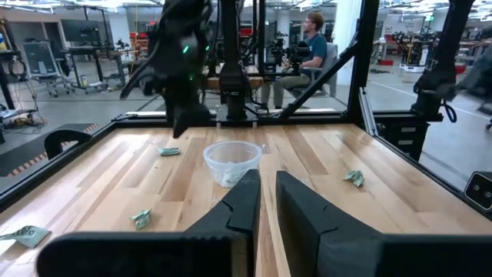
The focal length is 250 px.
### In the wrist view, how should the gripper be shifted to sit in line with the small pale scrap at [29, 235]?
left by 11.8 inches; down by 6.8 inches

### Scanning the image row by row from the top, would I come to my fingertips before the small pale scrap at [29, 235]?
yes

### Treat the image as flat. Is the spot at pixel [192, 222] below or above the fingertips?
below

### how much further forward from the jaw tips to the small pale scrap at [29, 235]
6.5 inches

